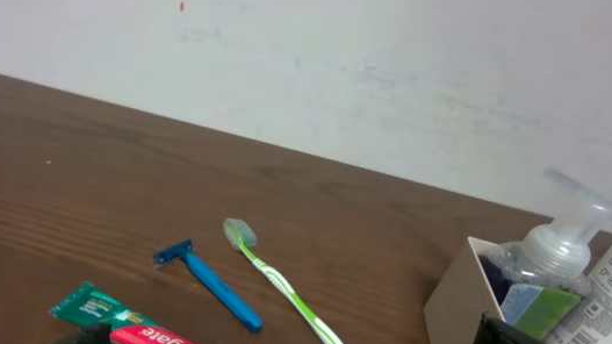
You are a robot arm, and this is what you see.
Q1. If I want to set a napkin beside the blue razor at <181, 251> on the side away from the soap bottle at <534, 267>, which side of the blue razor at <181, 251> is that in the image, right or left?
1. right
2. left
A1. 2. left

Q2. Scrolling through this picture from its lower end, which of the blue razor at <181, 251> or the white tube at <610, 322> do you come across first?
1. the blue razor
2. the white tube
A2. 2. the white tube

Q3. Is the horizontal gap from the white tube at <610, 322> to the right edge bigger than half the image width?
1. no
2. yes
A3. 1. no

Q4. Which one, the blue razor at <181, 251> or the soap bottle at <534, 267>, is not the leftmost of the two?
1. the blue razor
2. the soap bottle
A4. 2. the soap bottle

